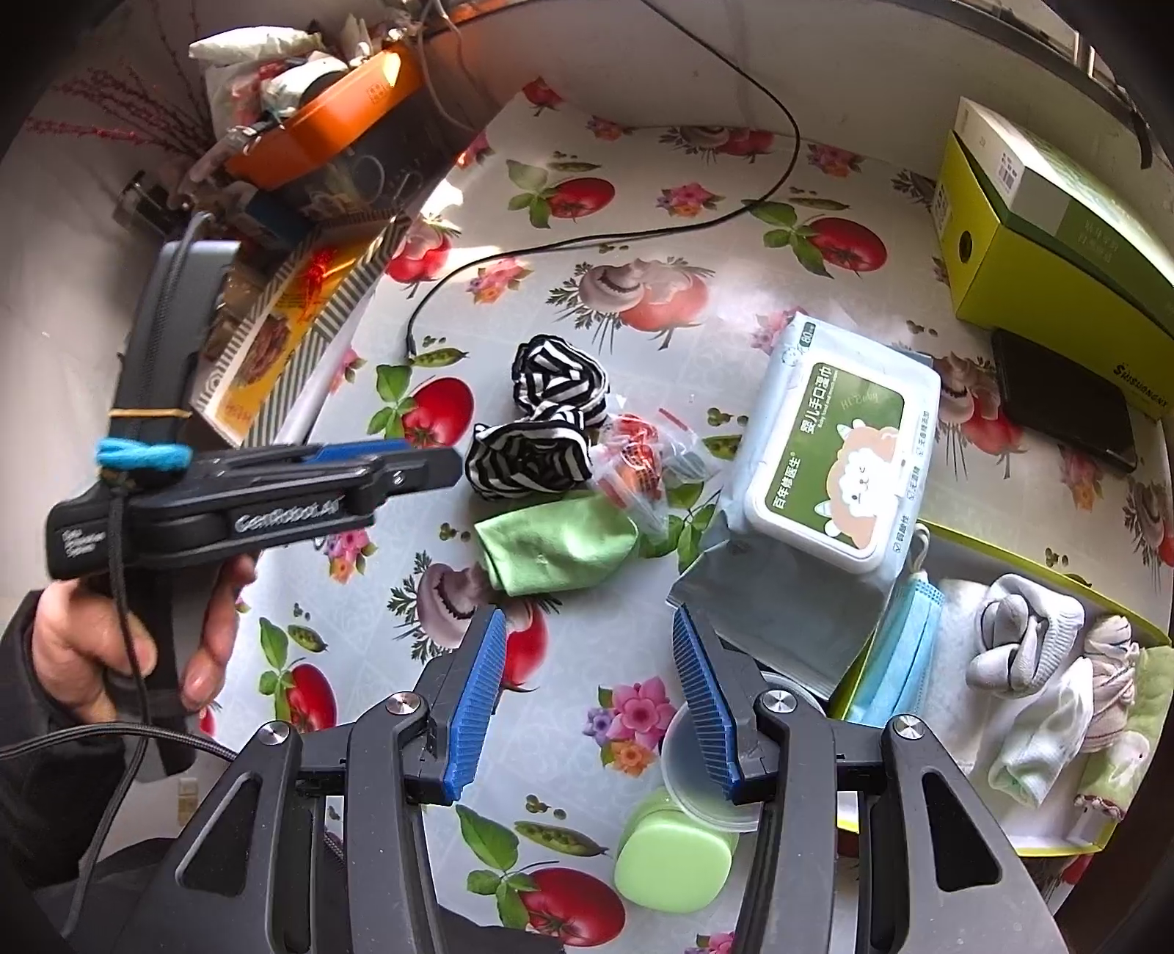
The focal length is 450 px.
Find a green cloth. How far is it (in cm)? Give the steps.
Location: (572, 541)
Edge pixels: (548, 502), (571, 588)
Apparent span = √((571 - 548)² + (588 - 502)²) = 89 px
Real span ≈ 4.9 cm
Depth = focal length × real span / apparent span = 450 × 4.9 / 89 = 24.8 cm
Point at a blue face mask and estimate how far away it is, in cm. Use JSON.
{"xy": [899, 660], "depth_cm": 15.9}
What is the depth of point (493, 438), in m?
0.249
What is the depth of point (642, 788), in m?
0.208
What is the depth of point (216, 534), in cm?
9.7
